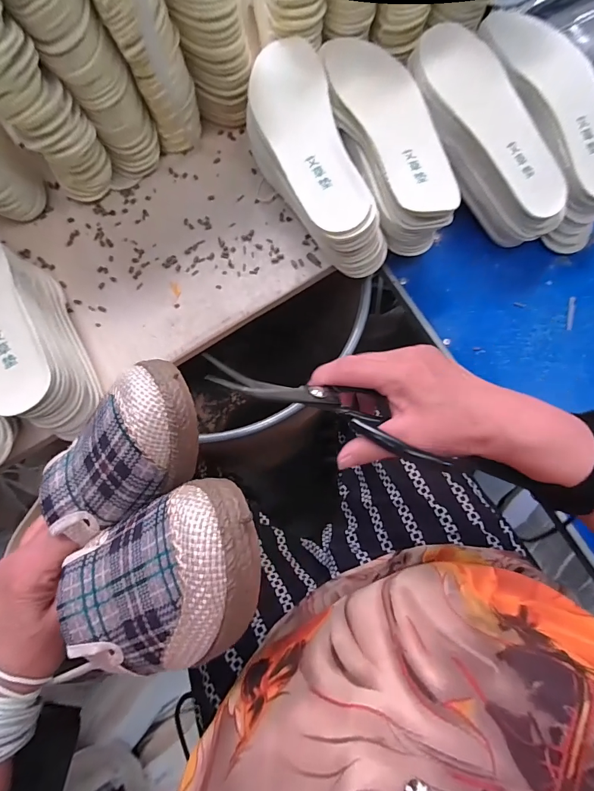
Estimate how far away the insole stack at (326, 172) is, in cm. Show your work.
Edge pixels: (265, 46), (356, 278)
Actual size ≈ 28.6 cm
Apparent size = √((356 − 265)² + (278 − 46)²) = 249 px
Focal length ≈ 380 px
Depth = focal length × actual size / apparent size = 380 × 28.6 / 249 = 43.6 cm
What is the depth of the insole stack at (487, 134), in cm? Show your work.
Edge pixels: (425, 30), (541, 237)
Actual size ≈ 27.1 cm
Apparent size = √((541 − 425)² + (237 − 30)²) = 237 px
Depth = focal length × actual size / apparent size = 380 × 27.1 / 237 = 43.5 cm
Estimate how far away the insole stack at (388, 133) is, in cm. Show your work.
Edge pixels: (336, 38), (425, 252)
Actual size ≈ 26.8 cm
Apparent size = √((425 − 336)² + (252 − 38)²) = 232 px
Depth = focal length × actual size / apparent size = 380 × 26.8 / 232 = 43.9 cm
